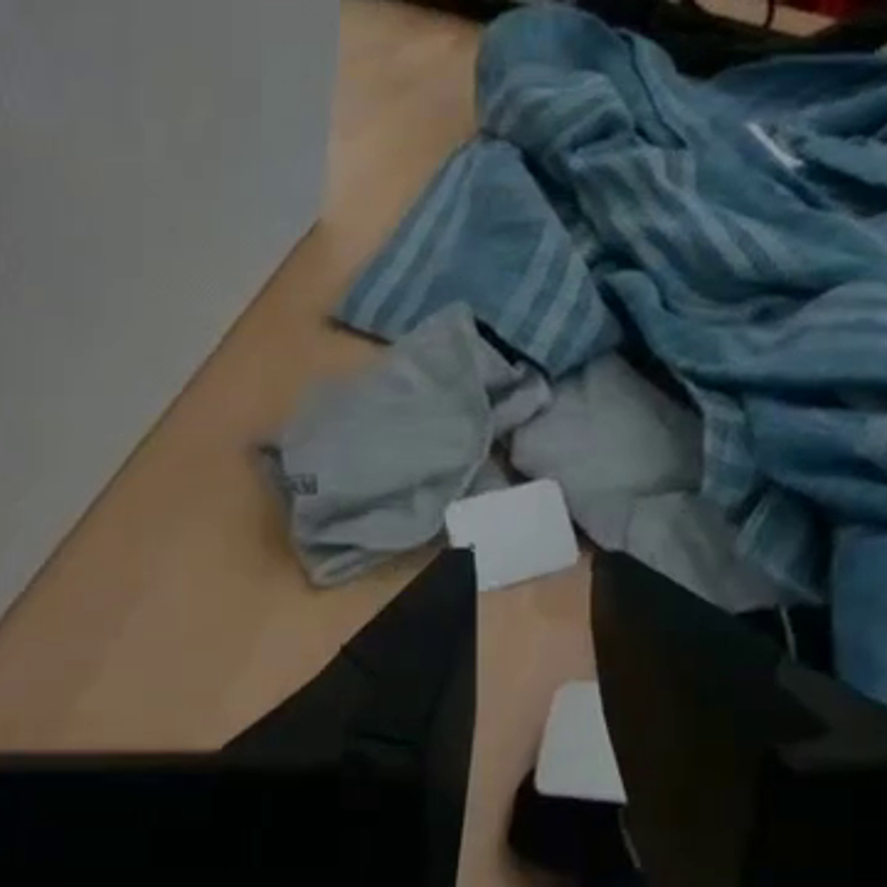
Tell me how far the end effector's fingertips are from the white tag seen at (511, 533). Use centimetres.
Answer:
19.6 cm
whats the distance gripper tips -> the small grey garment seen at (407, 444)
Use centimetres.
Answer:
20.5 cm
